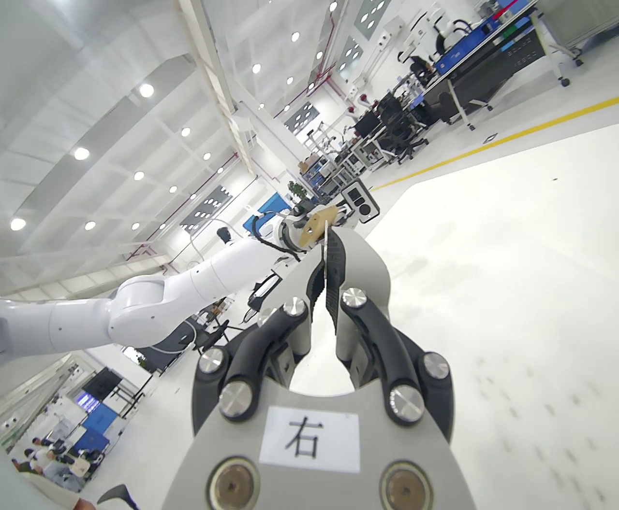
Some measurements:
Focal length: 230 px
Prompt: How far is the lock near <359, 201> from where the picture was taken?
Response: 36.3 cm.

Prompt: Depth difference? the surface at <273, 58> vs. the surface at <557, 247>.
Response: 406.3 cm.

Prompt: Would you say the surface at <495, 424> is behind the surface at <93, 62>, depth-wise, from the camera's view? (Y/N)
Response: N.

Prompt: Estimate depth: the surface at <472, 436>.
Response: 16.6 cm.

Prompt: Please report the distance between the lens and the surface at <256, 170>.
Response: 614.0 cm.

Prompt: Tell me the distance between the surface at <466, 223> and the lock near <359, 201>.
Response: 16.8 cm.

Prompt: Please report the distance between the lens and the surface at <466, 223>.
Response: 35.7 cm.

